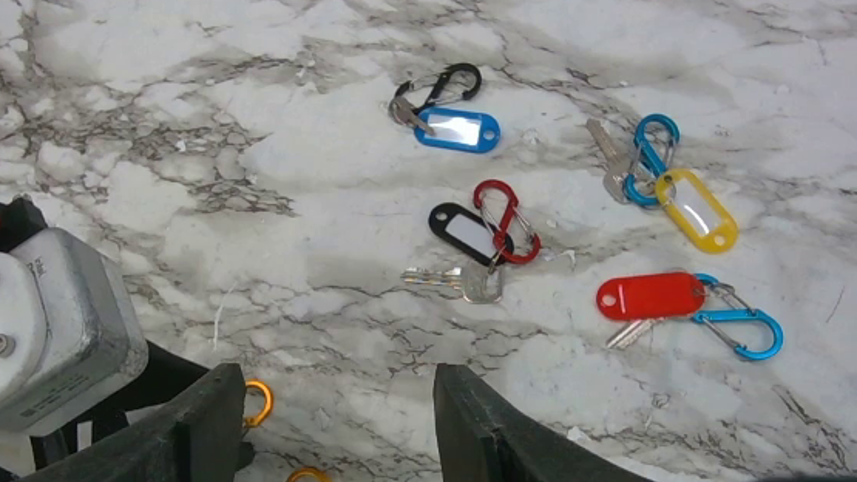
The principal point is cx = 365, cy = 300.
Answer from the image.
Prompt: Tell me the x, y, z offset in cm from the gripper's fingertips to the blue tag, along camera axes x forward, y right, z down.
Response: [19.0, 6.0, -11.4]

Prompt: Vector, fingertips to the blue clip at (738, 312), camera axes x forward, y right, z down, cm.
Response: [13.4, 18.2, -1.3]

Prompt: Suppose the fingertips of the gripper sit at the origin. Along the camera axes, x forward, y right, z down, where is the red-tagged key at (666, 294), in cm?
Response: [14.1, 15.1, -2.2]

